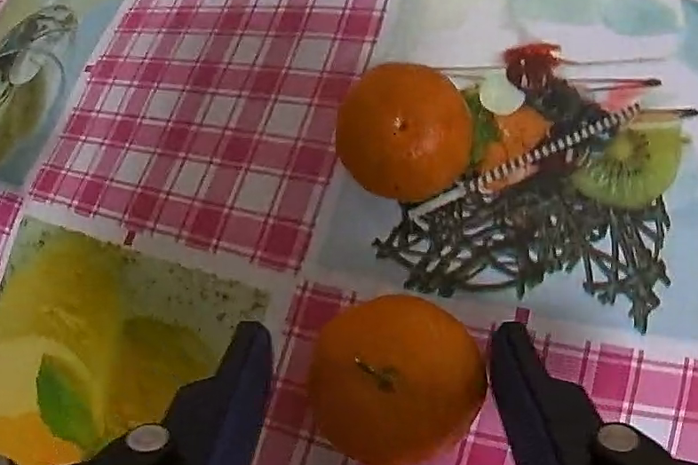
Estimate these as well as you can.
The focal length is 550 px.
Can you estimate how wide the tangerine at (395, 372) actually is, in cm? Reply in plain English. Probably around 3.7cm.
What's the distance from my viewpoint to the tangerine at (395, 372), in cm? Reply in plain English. Somewhere near 10.2cm.
